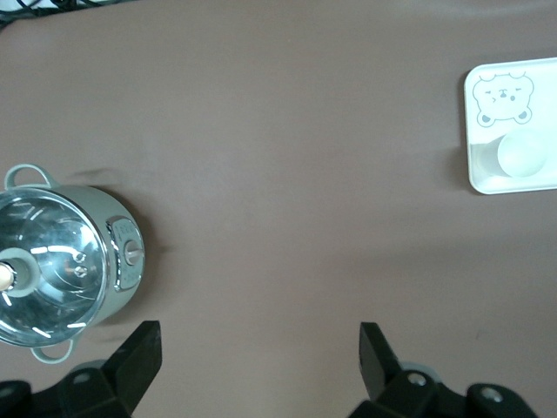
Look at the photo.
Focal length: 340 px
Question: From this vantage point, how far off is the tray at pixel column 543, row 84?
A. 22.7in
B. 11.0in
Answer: A

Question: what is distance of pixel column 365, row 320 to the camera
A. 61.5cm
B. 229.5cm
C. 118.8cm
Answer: A

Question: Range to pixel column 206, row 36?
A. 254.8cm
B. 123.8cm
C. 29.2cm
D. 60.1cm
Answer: D

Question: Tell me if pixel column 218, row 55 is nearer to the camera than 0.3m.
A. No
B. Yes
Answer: A

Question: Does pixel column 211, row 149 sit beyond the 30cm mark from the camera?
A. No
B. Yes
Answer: B

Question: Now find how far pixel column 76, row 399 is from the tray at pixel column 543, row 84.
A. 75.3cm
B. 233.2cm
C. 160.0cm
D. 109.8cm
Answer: A

